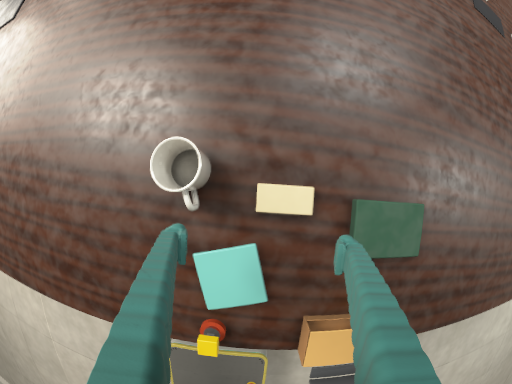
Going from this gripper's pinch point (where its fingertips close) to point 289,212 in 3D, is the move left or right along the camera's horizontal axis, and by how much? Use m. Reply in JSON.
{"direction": "right", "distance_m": 0.056}

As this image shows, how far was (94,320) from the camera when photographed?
1221 mm

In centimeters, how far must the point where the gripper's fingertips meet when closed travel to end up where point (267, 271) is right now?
18.1

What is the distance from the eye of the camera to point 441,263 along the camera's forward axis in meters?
0.451

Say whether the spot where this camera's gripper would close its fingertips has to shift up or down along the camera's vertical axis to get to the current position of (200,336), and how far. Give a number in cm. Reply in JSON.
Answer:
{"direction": "down", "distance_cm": 21.1}

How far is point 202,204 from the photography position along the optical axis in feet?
1.484

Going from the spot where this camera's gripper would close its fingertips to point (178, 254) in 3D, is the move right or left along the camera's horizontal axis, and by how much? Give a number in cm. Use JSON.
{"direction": "left", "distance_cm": 9.6}

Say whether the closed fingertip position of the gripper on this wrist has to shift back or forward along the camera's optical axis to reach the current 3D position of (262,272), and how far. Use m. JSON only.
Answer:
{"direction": "forward", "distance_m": 0.158}

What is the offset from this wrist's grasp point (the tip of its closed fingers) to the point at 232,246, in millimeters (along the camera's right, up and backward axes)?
(-54, -35, -158)

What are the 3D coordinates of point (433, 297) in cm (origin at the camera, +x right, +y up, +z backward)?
(47.2, -28.0, -45.1)

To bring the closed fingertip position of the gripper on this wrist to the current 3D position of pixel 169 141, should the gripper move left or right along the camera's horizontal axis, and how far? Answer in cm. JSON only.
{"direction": "left", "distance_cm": 15.0}

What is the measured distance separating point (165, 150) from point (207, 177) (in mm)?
94

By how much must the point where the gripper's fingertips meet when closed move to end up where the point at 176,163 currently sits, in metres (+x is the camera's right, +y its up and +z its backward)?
(-0.166, 0.130, -0.152)

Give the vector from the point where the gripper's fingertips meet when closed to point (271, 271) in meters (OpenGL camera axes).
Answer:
(0.024, -0.087, -0.158)

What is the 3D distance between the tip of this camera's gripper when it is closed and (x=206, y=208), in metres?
0.194

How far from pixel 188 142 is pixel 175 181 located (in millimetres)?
117

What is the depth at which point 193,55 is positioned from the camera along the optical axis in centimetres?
45.1

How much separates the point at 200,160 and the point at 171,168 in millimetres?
120

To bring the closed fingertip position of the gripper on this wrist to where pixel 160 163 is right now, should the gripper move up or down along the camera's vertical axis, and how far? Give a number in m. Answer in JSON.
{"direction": "up", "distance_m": 0.124}

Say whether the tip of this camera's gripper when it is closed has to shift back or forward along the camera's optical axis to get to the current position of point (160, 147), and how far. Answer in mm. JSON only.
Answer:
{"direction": "forward", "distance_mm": 69}
